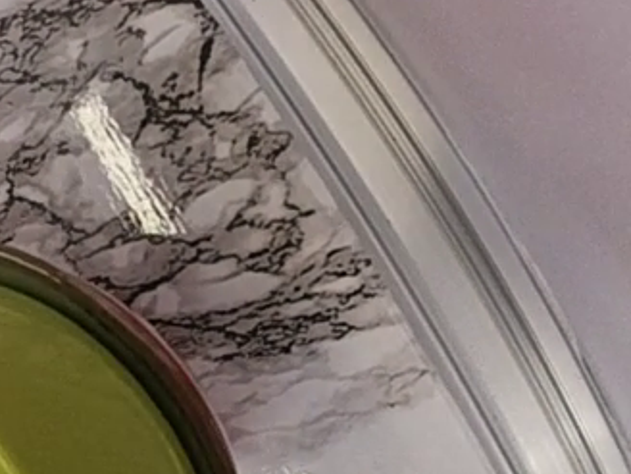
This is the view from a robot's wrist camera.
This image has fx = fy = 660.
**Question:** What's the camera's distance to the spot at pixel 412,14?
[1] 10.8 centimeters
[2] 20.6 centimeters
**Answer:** [2]

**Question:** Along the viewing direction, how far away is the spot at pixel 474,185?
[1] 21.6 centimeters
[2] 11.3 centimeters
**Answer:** [1]

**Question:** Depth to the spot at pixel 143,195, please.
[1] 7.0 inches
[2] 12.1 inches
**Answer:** [1]

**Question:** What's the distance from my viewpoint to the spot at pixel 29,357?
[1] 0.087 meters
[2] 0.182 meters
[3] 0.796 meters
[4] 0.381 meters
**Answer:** [1]

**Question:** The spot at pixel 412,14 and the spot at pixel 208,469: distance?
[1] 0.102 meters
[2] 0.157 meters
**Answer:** [2]

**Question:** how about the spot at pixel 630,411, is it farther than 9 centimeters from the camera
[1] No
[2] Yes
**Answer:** [2]

